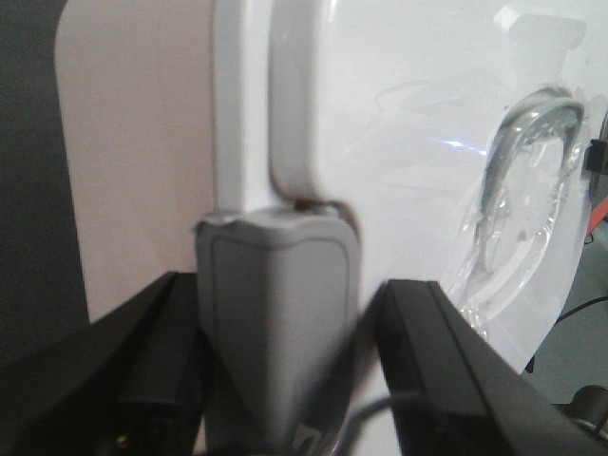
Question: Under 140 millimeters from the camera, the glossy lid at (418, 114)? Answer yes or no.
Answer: yes

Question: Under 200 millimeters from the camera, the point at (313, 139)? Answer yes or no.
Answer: yes

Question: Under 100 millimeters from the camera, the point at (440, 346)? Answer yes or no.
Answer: yes

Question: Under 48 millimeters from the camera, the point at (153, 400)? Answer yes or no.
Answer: no

